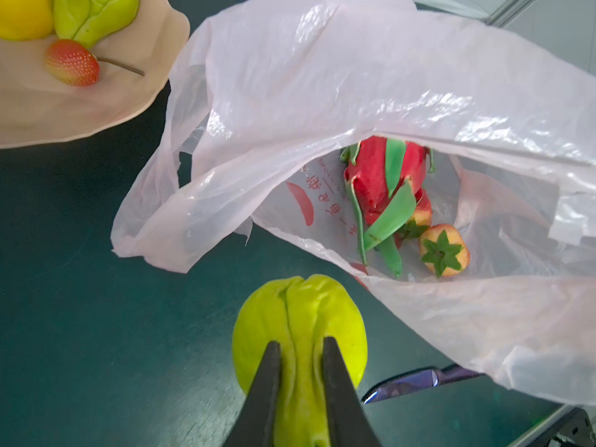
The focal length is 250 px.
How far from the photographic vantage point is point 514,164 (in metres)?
0.120

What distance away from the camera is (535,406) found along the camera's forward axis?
38.6 cm

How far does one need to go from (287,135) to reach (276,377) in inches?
4.27

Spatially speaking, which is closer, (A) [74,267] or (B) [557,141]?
(B) [557,141]

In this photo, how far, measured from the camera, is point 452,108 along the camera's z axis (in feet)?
0.406

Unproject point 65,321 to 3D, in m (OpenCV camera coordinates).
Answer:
(-0.195, 0.077, 0.212)

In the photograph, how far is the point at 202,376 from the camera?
9.42 inches

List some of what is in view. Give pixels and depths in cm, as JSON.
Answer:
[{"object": "green pear", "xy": [299, 309], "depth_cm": 9.4}, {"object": "green calyx", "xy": [443, 250], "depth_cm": 28.6}, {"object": "plastic bag", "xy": [369, 77], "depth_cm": 13.0}, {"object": "peach bowl", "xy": [21, 112], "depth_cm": 21.6}, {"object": "dragon fruit", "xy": [376, 174], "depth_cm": 27.3}, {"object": "strawberry", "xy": [72, 62], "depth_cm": 22.3}]

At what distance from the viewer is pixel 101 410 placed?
21.0 cm

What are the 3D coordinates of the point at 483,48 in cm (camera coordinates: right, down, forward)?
(9.5, -8.4, 12.6)

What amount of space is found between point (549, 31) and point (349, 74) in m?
0.691

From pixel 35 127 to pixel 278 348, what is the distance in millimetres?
275

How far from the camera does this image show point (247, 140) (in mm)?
141

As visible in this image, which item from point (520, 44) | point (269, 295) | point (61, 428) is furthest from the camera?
point (61, 428)

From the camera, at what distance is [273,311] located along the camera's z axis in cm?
9.5

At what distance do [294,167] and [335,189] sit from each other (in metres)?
0.204

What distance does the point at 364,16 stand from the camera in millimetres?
131

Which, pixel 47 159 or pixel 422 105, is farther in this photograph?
pixel 47 159
